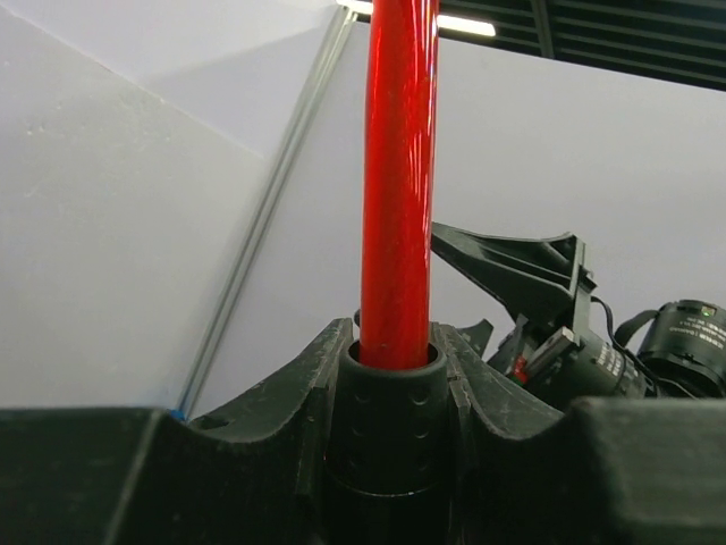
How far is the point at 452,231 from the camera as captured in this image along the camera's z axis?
241mm

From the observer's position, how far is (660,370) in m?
0.284

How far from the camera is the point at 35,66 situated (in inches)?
24.90

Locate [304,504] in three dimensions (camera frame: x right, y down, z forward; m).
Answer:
(-0.011, 0.043, 0.092)

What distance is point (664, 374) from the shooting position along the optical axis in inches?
11.14

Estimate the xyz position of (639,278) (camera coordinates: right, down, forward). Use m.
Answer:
(0.425, 0.010, 0.723)

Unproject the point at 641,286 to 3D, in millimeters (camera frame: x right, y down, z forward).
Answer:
(427, 22, 720)

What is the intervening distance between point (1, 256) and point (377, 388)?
0.756 metres

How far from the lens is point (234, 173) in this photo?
0.959 m

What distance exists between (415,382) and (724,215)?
0.799m

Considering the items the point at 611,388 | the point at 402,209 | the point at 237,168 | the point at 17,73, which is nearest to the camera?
the point at 402,209

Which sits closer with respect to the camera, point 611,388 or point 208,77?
point 611,388

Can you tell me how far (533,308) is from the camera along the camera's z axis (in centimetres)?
23.1

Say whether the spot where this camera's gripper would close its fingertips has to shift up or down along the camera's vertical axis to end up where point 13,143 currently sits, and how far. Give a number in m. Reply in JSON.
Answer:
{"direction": "up", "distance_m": 0.180}

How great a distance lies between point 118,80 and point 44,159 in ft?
0.493

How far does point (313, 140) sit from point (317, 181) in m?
0.091

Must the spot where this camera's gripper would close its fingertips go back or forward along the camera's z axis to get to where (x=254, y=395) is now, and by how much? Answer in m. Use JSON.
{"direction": "back", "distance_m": 0.058}

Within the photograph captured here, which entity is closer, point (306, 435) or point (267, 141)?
point (306, 435)

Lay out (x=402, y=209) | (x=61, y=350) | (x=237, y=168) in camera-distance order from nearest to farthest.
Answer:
(x=402, y=209)
(x=61, y=350)
(x=237, y=168)

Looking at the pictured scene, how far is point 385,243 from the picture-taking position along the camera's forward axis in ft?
0.287

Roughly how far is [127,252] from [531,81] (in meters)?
0.748

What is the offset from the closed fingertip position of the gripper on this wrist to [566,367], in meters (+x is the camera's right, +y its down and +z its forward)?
(0.093, 0.028, 0.085)

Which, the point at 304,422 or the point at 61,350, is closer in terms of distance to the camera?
the point at 304,422

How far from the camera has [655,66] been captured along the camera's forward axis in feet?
8.333

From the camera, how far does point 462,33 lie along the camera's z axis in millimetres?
2947

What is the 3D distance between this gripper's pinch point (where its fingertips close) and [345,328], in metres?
0.019

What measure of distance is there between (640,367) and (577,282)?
77 millimetres
